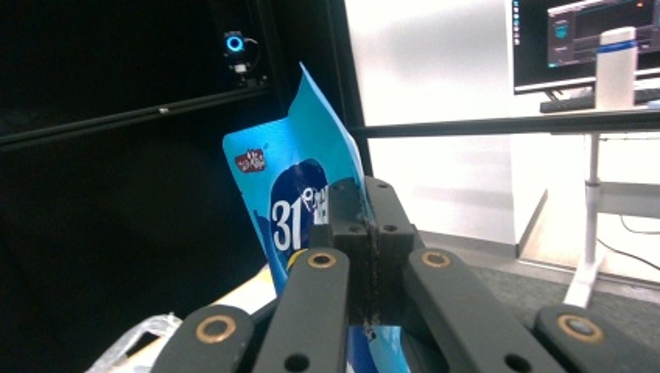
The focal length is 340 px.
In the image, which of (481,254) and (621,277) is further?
(481,254)

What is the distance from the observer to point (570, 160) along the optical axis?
86.65 inches

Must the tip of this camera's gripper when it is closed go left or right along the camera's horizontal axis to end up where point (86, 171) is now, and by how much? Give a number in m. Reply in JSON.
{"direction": "left", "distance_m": 0.803}

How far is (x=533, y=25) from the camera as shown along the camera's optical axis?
127.1 cm

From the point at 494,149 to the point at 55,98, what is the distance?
1656mm

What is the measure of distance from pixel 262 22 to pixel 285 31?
0.100 meters

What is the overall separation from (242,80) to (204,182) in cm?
45.7

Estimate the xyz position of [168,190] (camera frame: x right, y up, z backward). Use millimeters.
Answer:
(-613, -17, -1290)

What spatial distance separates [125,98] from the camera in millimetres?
1155

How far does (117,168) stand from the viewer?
115.9 centimetres

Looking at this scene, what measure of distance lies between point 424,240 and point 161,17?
1.609 m

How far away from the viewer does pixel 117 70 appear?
1132 millimetres

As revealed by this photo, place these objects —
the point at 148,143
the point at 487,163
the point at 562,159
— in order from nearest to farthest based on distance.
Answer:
the point at 148,143 < the point at 487,163 < the point at 562,159

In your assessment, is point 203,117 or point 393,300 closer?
point 393,300

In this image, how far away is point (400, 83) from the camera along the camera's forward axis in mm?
1694

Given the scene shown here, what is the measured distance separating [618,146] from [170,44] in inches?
73.80

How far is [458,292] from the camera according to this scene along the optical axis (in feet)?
0.199

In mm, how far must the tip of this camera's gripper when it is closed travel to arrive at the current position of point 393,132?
1109

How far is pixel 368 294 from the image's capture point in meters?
0.082

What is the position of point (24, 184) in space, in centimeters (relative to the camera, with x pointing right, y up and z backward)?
(-90.9, 0.6, -100.0)

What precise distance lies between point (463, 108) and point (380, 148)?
1.649ft

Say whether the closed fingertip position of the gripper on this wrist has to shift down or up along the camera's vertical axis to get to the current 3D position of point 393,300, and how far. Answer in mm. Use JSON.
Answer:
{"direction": "down", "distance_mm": 21}

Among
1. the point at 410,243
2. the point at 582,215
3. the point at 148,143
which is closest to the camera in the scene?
the point at 410,243

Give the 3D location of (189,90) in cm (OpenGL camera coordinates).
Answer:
(-54.2, 36.8, -130.3)

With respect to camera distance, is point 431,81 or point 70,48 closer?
point 70,48

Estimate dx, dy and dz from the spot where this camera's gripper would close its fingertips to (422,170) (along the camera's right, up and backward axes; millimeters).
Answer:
(482, 90, -1670)

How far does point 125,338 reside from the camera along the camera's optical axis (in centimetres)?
49.4
